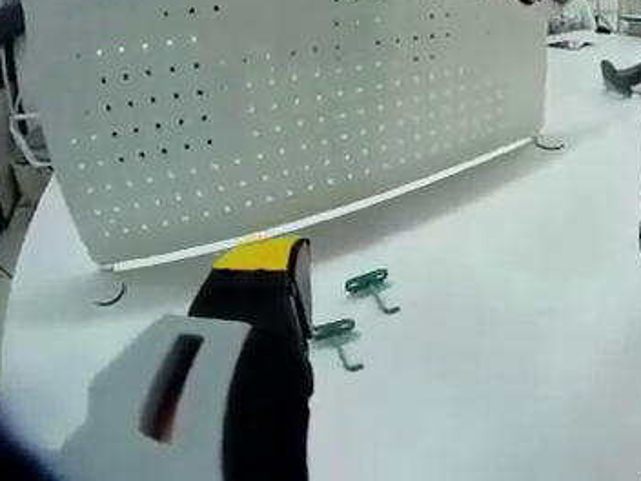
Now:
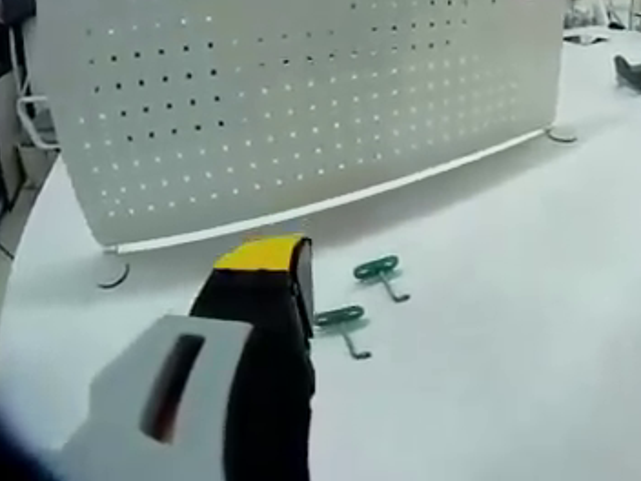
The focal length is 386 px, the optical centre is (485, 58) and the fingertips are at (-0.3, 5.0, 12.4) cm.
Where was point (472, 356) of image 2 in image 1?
[463, 364]
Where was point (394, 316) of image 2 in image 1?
[385, 327]
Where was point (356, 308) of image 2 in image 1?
[347, 321]
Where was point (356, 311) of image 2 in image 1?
[347, 324]
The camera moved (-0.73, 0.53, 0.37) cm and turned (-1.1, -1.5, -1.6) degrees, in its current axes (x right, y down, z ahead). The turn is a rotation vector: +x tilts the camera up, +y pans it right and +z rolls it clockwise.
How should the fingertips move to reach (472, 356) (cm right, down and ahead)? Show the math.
Same point in image 1: (463, 364)
Lens distortion: too large to triangulate
Depth by eye ~ 22.6 cm
Right of the camera ~ -1.0 cm
Down from the camera ~ 22.3 cm
From the fingertips = (right, down, depth) - fingertips = (-1.0, 22.3, 22.6) - (-0.3, 5.0, 12.4) = (-0.7, 17.3, 10.2) cm
Between the fingers? no
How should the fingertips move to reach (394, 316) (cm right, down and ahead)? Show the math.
Same point in image 1: (385, 327)
Lens distortion: too large to triangulate
Depth by eye ~ 26.1 cm
Right of the camera ~ -7.5 cm
Down from the camera ~ 21.3 cm
From the fingertips = (right, down, depth) - fingertips = (-7.5, 21.3, 26.1) - (-0.3, 5.0, 12.4) = (-7.2, 16.3, 13.7) cm
Between the fingers? no
